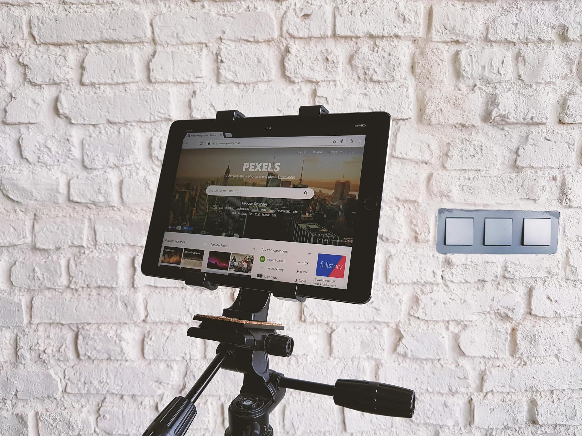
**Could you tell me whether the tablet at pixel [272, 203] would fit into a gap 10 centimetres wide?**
no

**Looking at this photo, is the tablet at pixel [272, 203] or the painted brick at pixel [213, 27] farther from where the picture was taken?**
the painted brick

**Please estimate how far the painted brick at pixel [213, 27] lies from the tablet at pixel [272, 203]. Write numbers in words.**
forty centimetres

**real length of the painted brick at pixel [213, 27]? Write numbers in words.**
nineteen centimetres

